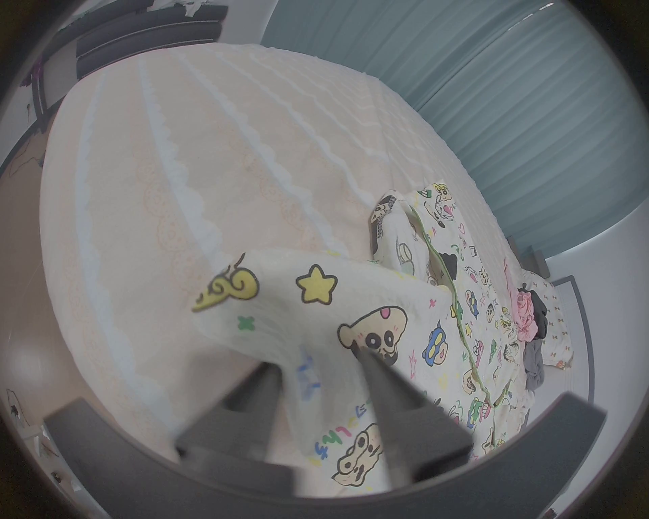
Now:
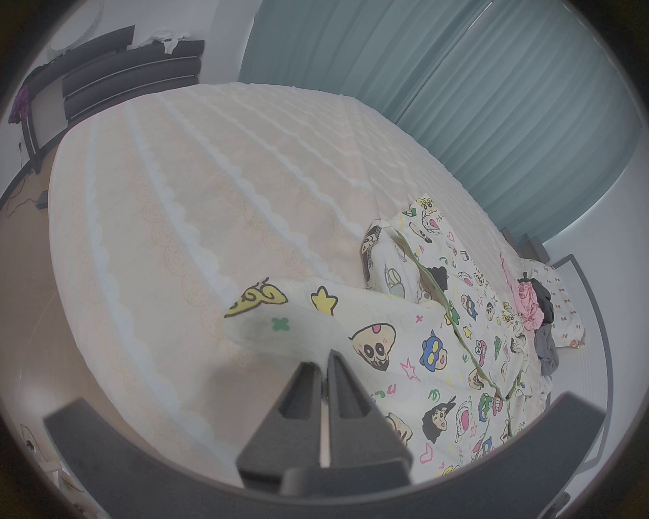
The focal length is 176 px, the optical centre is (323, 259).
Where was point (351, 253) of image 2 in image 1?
[358, 221]
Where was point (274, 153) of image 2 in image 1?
[286, 109]
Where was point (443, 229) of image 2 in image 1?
[456, 218]
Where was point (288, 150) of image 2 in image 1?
[302, 108]
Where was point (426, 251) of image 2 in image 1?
[438, 234]
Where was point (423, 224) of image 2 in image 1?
[437, 208]
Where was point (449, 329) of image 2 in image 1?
[453, 322]
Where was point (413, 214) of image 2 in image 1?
[428, 195]
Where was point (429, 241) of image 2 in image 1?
[442, 226]
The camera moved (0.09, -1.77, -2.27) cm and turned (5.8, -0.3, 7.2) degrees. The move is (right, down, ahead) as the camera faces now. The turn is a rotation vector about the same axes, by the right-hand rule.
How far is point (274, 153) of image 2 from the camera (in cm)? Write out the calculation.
Match in image 1: (286, 109)
Lens distortion: too large to triangulate
Depth ≈ 22.4 cm
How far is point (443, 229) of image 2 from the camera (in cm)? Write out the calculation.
Match in image 1: (456, 218)
Lens distortion: too large to triangulate
Depth ≈ 32.3 cm
